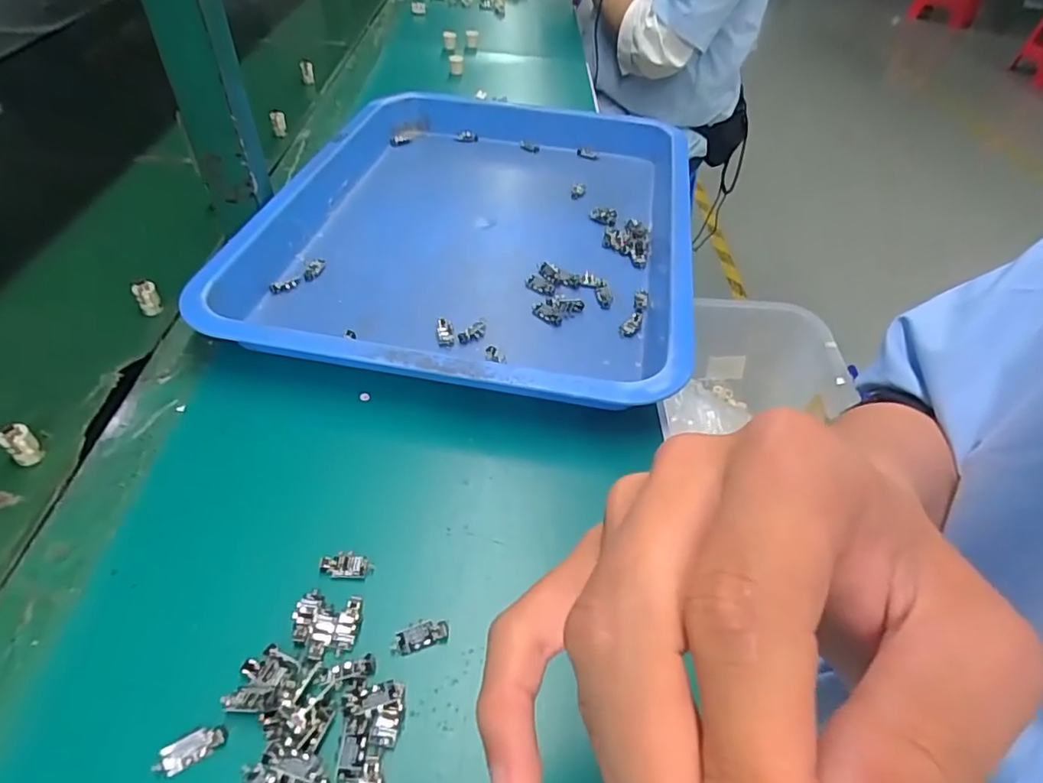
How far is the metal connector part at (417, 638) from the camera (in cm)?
27.9
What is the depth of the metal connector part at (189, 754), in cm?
24.3
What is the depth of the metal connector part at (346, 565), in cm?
30.1
